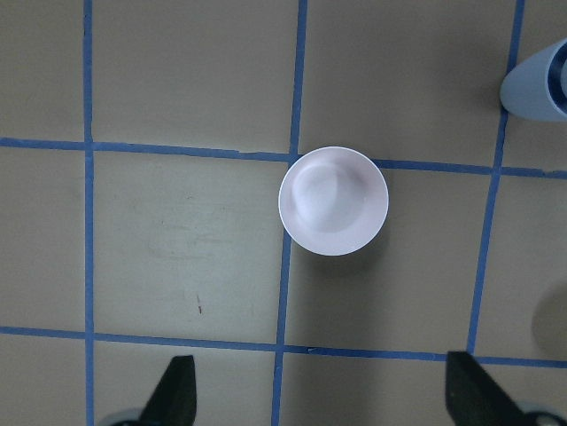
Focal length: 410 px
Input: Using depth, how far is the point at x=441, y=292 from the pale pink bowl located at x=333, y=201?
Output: 7 inches.
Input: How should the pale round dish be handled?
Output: Grip it gently by its rim and keep it level.
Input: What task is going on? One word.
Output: Unclear
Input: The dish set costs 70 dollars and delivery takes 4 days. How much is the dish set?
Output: The dish set costs 70 dollars.
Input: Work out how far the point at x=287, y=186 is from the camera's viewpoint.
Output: 18 inches.
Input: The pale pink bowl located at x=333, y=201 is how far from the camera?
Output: 19 inches.
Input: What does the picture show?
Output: A gripper is above a beige surface with blue grid lines, with a pale pink round dish near the middle and a blue cup-like object at the right edge.
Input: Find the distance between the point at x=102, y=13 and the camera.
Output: 18 inches.
